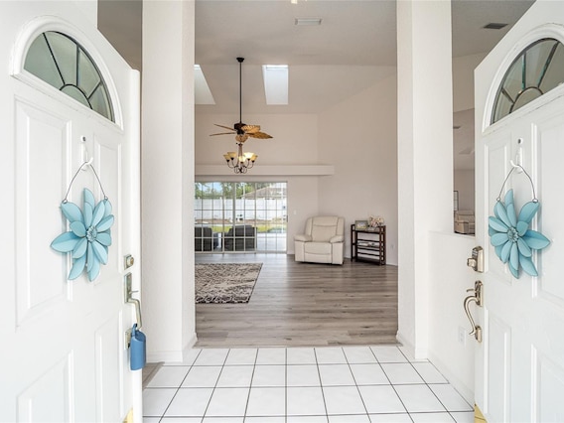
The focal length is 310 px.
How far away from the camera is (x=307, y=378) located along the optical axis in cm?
215

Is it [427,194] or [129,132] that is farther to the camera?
[427,194]

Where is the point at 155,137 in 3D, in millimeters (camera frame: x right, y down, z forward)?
(-1016, -596, 2492)

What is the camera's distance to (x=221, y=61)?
17.2 ft

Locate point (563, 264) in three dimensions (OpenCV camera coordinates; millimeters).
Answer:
(884, 167, 928)

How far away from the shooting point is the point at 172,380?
217 centimetres

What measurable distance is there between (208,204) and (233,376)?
7056 mm

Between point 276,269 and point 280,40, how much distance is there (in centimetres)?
409

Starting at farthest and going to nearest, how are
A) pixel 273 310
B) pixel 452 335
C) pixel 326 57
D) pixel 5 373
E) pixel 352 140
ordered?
pixel 352 140
pixel 326 57
pixel 273 310
pixel 452 335
pixel 5 373

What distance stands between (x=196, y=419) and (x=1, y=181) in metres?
1.62

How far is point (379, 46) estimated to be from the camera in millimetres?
4504

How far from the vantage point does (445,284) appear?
2192mm

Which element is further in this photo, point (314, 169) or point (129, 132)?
point (314, 169)

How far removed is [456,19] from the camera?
12.4 ft

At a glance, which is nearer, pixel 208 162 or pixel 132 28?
pixel 132 28

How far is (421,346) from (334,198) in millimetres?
5631

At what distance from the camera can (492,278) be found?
1.36 metres

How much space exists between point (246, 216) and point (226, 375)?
6.73m

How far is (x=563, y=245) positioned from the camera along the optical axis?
36.6 inches

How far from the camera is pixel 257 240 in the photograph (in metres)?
8.73

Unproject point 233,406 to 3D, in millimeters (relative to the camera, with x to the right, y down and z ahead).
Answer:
(-290, 1184, 1863)

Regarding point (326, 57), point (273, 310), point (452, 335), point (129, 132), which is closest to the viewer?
point (129, 132)

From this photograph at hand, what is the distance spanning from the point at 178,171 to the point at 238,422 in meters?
1.79
